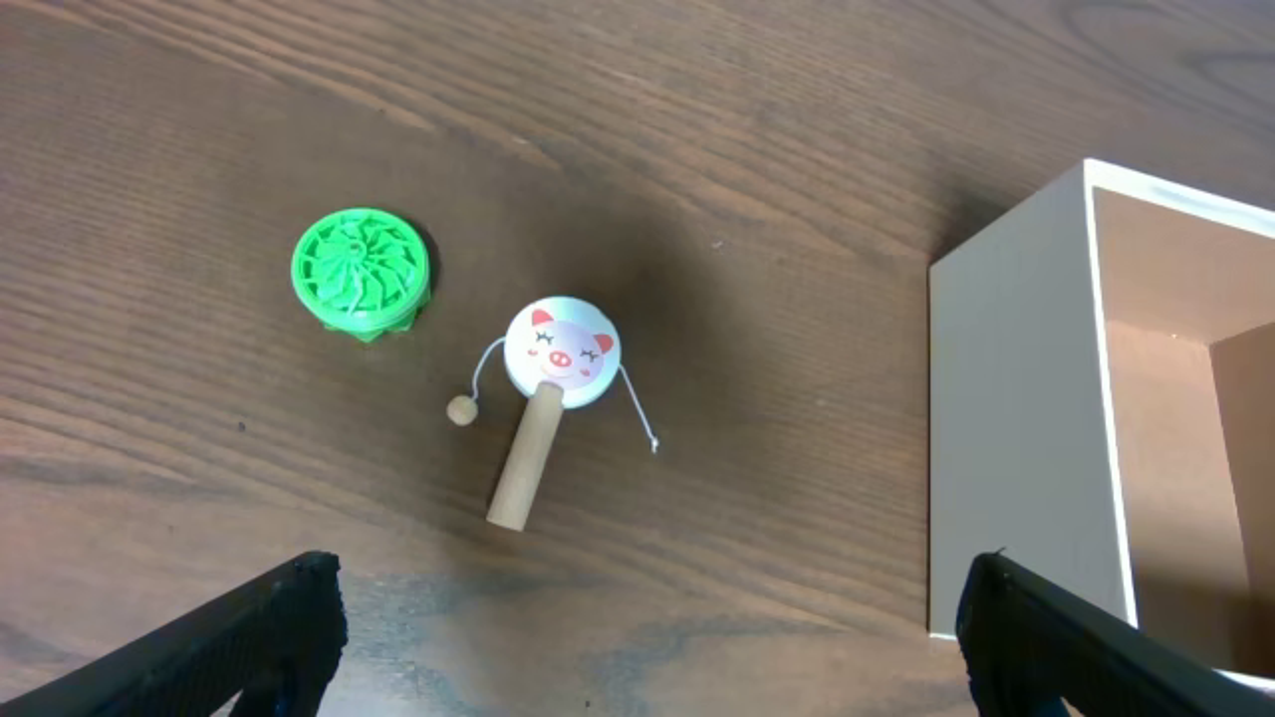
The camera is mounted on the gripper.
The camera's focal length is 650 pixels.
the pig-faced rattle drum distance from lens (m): 0.278
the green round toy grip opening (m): 0.054
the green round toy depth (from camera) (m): 0.252
